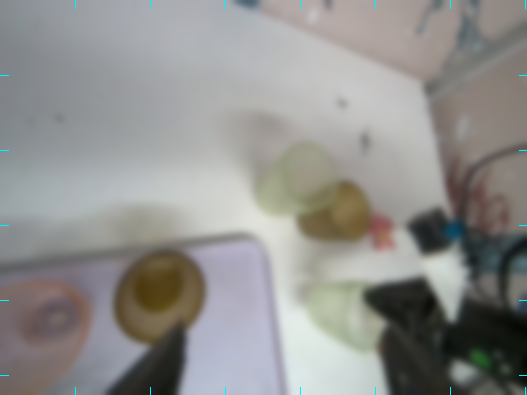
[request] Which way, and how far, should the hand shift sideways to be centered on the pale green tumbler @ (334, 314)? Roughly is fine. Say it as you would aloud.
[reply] Right six centimetres.
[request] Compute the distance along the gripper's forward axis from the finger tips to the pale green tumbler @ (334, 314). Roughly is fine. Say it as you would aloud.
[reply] Thirteen centimetres.
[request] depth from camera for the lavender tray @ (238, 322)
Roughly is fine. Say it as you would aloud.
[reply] Thirty-one centimetres.
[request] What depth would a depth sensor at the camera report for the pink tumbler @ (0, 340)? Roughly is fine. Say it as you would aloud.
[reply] Twenty centimetres.
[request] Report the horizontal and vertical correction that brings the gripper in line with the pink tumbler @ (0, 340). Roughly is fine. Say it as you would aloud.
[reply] Left twenty-three centimetres and down ten centimetres.
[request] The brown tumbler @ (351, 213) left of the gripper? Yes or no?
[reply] No.
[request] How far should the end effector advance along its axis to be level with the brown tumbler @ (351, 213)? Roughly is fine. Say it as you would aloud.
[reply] Twenty-six centimetres.
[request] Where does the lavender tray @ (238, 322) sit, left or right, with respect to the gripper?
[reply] Left.
